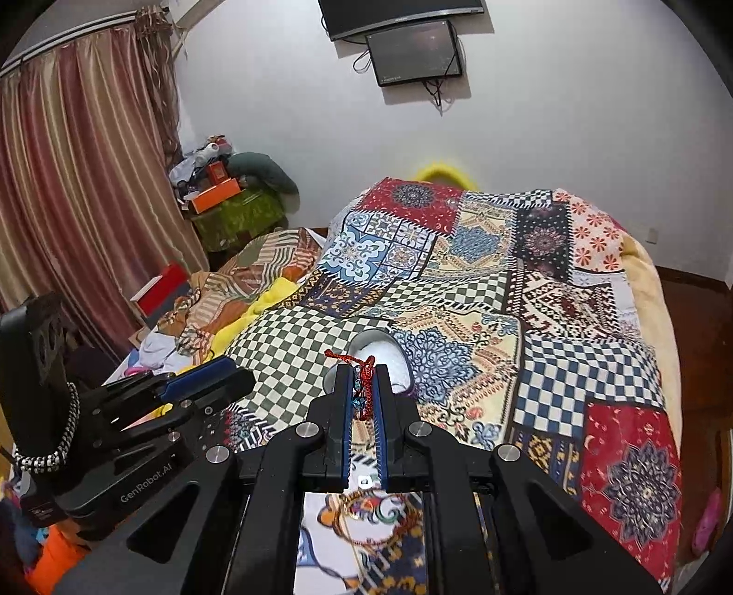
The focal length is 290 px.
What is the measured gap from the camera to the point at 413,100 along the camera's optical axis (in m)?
1.095

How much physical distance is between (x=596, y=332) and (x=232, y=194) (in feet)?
5.311

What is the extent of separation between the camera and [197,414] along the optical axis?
119mm

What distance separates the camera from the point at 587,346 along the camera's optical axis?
27.5 centimetres

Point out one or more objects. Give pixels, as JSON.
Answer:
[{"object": "red cord bracelet", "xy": [363, 375]}, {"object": "beaded necklace", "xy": [396, 534]}, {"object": "curtain", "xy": [78, 206]}]

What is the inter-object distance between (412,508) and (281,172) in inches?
66.88

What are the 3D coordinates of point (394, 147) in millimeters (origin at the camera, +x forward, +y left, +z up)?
(1294, -148, 750)

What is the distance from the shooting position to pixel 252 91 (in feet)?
4.256

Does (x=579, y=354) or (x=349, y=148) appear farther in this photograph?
(x=349, y=148)

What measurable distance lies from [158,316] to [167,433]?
1.190 metres

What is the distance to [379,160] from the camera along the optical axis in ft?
4.493

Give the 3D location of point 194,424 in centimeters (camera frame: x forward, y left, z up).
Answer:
(11.2, 8.4, -6.2)

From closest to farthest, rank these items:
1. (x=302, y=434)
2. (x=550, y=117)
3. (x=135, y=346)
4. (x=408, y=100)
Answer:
(x=302, y=434) → (x=550, y=117) → (x=135, y=346) → (x=408, y=100)

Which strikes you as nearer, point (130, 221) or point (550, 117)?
point (550, 117)

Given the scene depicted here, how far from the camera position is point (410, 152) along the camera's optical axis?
1.279 metres

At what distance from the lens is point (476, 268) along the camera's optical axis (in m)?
0.505

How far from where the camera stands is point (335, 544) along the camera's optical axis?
0.505 ft

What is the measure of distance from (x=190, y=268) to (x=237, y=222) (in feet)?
1.723
